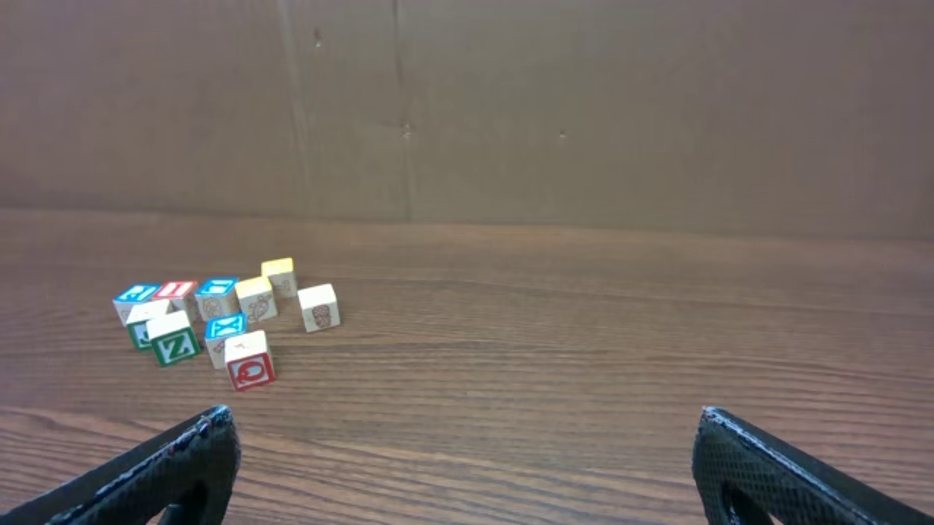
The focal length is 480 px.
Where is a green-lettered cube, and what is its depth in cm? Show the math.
Location: (172, 341)
Endpoints: (165, 315), (180, 361)
Apparent size = √((180 - 165)² + (361 - 315)²) = 48 px
True size ≈ 4.0 cm
Depth = focal length · true size / apparent size = 480 · 4.0 / 48 = 40.0 cm
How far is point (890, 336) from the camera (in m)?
0.40
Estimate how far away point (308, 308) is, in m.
0.41
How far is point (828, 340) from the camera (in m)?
0.40
